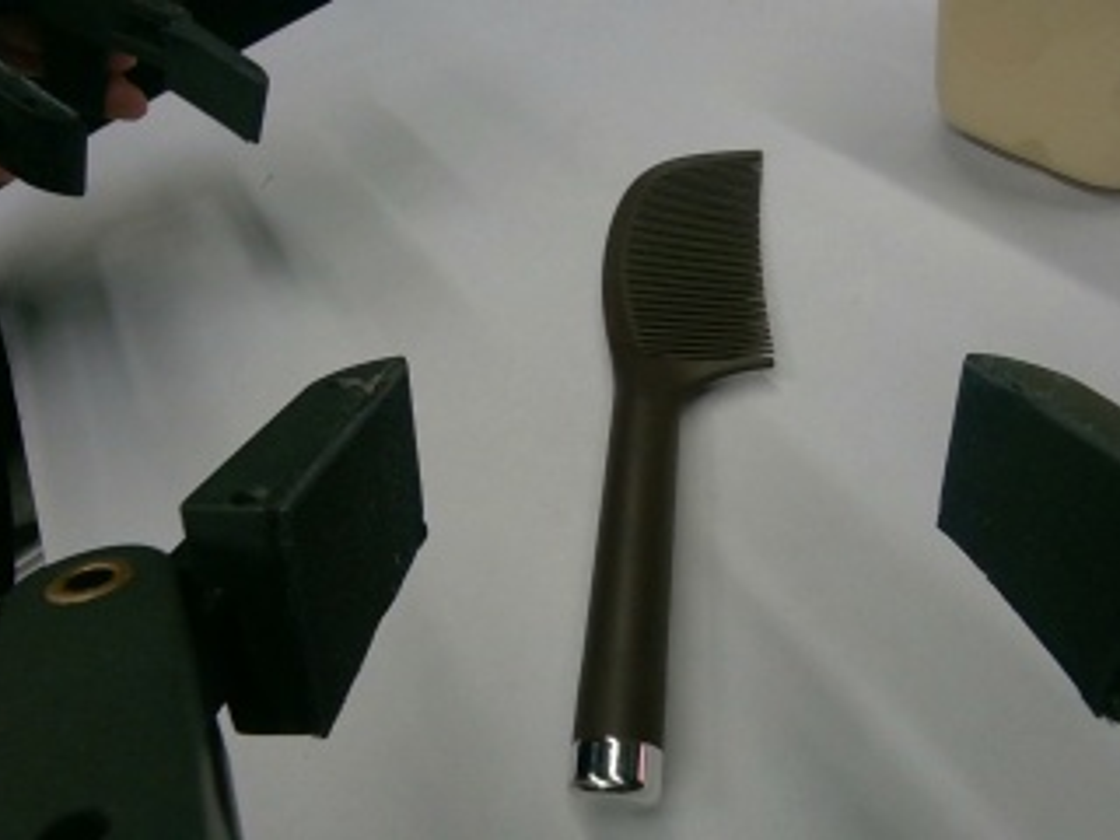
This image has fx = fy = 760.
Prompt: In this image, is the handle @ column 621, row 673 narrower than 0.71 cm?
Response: no

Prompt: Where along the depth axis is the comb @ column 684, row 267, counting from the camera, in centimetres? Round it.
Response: 24

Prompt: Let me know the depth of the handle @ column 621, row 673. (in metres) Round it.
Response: 0.16

